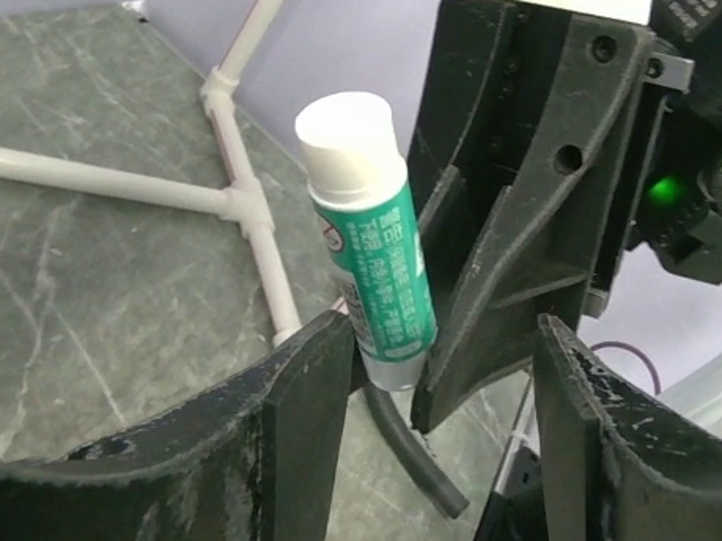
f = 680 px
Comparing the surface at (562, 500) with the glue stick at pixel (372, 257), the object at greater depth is the glue stick at pixel (372, 257).
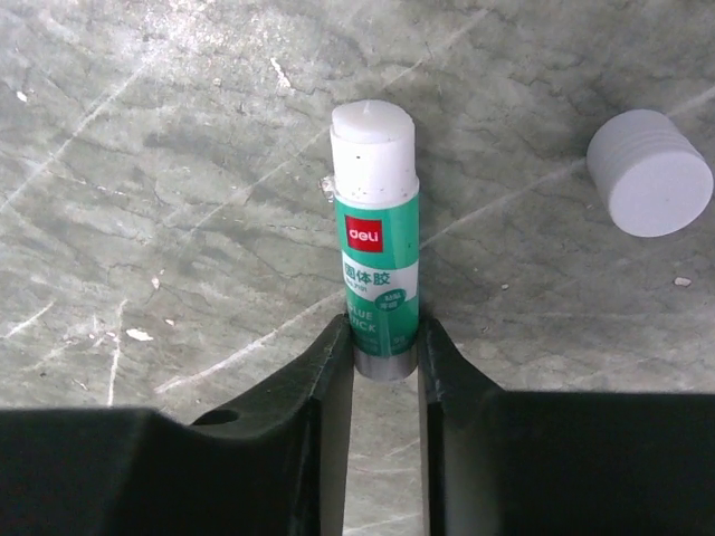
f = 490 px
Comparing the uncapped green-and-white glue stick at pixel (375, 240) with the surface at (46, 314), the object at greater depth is the surface at (46, 314).
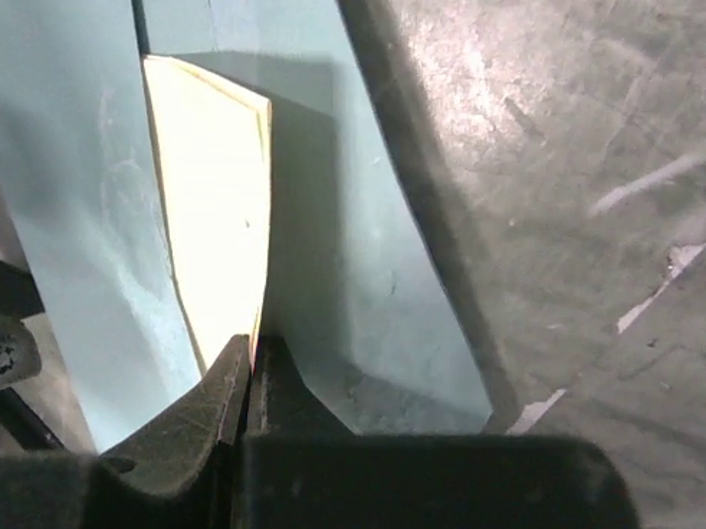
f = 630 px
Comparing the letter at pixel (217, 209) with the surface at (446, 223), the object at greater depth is the letter at pixel (217, 209).
